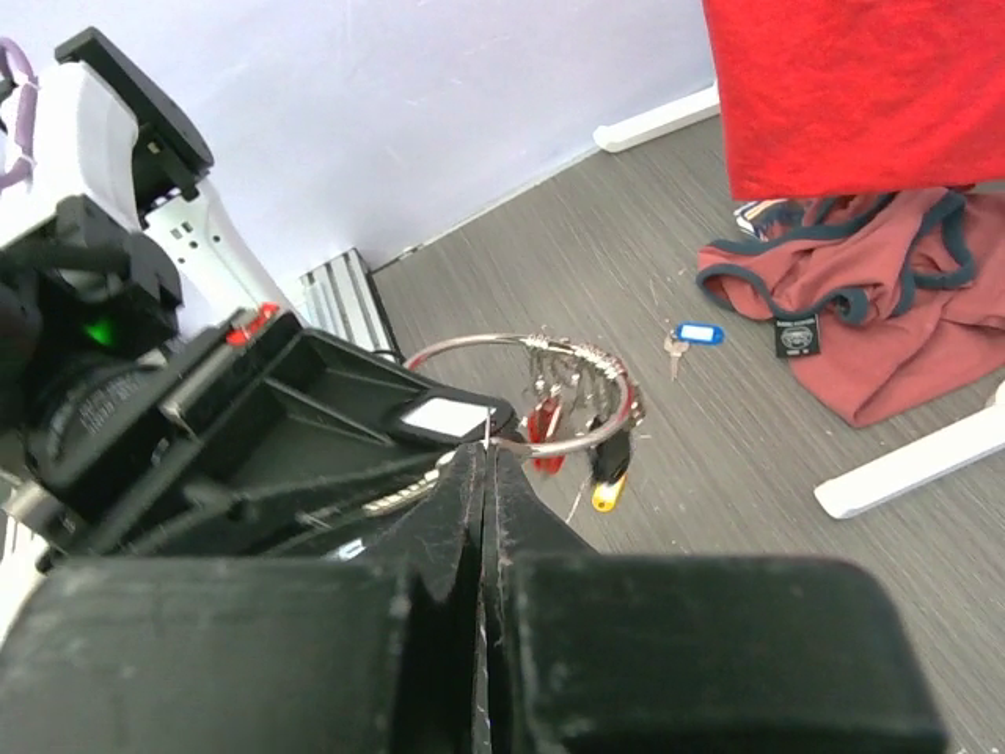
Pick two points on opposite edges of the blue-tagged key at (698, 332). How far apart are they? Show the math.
True span ≈ 4.9 cm
Opposite edges: (674, 329), (722, 336)
Span in the image = √((722 - 674)² + (336 - 329)²) = 49 px
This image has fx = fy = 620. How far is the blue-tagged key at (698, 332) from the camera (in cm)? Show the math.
Depth = focal length × true span / span in the image = 620 × 4.9 / 49 = 62.0 cm
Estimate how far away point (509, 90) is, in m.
0.785
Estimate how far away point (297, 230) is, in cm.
83.9
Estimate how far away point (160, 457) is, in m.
0.182
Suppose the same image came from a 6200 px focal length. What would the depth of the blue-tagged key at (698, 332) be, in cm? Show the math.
Depth = focal length × true span / span in the image = 6200 × 4.9 / 49 = 620.0 cm
